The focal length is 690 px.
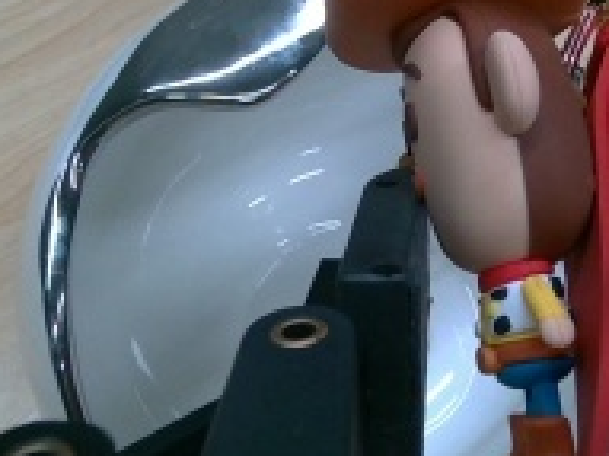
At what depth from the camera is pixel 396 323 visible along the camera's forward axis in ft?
0.253

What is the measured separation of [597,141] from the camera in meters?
0.087

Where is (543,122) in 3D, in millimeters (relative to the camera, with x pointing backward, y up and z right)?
(-85, 14, 31)

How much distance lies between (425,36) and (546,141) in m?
0.023

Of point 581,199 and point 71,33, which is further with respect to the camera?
point 71,33

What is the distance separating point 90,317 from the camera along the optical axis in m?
0.124

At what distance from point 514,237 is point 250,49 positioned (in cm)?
6.3

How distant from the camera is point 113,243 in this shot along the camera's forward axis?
135 millimetres

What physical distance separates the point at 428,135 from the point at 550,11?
0.095 feet

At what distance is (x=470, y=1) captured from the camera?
9.3cm

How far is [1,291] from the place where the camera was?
23.6 cm

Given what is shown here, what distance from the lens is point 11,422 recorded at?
0.709ft

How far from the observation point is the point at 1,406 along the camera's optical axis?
0.718 feet

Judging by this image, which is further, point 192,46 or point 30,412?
point 30,412

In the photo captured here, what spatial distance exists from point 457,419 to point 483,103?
0.129 metres

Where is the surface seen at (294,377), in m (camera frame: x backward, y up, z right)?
(-0.068, -0.014, -0.001)

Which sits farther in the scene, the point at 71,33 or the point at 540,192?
the point at 71,33

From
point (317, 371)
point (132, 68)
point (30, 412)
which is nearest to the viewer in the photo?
point (317, 371)

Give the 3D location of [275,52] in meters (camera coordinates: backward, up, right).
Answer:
(-0.125, 0.031, -0.005)

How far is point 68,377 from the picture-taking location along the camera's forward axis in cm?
11.8

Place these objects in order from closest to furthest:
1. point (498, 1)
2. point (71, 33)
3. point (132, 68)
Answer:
1. point (498, 1)
2. point (132, 68)
3. point (71, 33)

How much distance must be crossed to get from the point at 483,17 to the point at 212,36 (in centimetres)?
5.3
